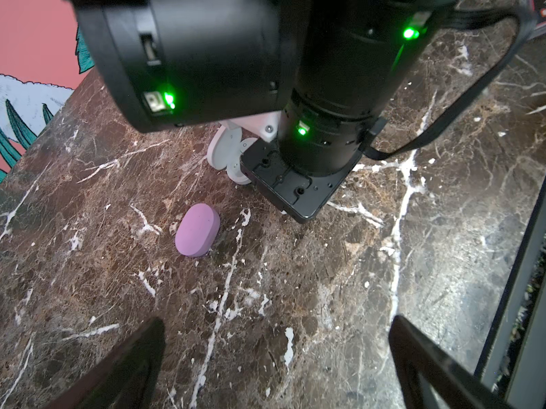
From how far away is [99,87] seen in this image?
1.422ft

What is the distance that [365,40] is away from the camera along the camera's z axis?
0.258 ft

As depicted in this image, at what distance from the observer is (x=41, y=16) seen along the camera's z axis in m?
0.399

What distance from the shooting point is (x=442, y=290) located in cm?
21.5

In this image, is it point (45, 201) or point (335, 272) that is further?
point (45, 201)

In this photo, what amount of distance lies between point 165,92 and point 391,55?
3.10 inches

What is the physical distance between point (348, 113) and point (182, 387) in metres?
0.292

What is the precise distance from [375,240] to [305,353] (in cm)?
12.6

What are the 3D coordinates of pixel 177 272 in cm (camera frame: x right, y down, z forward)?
(-11.8, 7.8, 28.6)

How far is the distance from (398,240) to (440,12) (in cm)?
20.1

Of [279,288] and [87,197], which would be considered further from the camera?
[87,197]

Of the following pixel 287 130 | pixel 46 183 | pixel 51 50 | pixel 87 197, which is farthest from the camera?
pixel 51 50

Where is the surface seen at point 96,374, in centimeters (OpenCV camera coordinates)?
(-5.0, 4.5, 6.7)

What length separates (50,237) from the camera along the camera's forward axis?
35.3cm

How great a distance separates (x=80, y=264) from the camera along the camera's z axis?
325 millimetres

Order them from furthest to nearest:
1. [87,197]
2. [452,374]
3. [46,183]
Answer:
1. [46,183]
2. [87,197]
3. [452,374]

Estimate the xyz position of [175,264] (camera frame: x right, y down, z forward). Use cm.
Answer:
(-12.2, 7.0, 28.9)

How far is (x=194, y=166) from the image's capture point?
1.069 feet

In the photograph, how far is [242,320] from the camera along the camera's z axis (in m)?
0.251

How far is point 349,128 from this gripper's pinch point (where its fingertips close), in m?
0.097

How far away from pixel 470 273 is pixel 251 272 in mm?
213

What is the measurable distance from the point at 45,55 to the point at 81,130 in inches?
6.43

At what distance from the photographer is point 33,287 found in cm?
33.3

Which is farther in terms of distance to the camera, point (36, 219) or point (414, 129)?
point (36, 219)

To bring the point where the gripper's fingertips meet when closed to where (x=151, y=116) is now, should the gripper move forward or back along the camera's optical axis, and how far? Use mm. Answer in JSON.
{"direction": "back", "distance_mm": 26}

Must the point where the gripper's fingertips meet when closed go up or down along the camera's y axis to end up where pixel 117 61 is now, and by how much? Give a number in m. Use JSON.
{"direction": "up", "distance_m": 0.082}

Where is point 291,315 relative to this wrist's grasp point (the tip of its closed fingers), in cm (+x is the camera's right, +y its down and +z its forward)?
(1.9, 5.9, 14.5)
